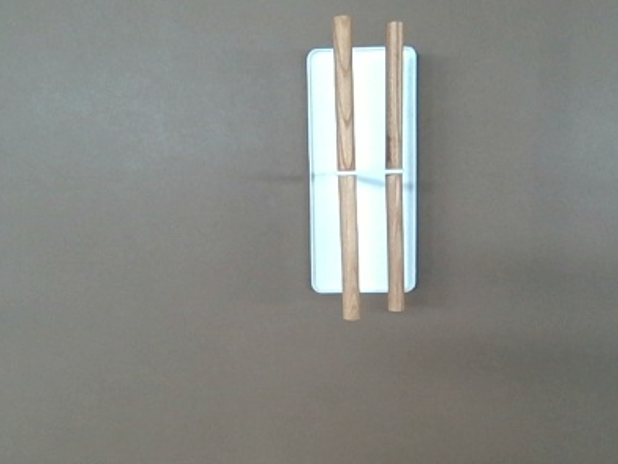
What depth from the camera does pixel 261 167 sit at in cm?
61.0

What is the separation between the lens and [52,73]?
0.617 metres

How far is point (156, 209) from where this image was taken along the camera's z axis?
2.032ft

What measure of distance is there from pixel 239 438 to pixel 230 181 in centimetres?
26.6

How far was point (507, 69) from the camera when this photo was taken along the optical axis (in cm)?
58.7

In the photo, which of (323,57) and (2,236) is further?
(2,236)

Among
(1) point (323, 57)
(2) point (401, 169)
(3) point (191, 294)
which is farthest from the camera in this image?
(3) point (191, 294)

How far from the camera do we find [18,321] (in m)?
0.636

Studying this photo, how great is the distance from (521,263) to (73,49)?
0.488m

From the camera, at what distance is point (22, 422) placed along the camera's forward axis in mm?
643

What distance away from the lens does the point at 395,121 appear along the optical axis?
52.9 centimetres

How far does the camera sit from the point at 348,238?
20.26 inches

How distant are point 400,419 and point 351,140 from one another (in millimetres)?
295

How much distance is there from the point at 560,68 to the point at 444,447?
0.393m

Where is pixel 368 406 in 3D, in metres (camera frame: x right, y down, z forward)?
(0.062, 0.181, 0.618)

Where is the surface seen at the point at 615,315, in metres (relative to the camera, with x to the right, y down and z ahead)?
(0.307, 0.083, 0.594)

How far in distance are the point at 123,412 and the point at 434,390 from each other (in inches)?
12.87

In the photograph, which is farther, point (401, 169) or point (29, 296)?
point (29, 296)

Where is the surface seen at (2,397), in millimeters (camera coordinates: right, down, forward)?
(-326, 176, 642)

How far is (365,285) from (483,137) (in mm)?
184

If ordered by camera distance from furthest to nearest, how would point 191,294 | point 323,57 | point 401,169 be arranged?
point 191,294 → point 323,57 → point 401,169

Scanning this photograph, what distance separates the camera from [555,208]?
1.943 ft

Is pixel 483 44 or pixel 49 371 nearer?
pixel 483 44
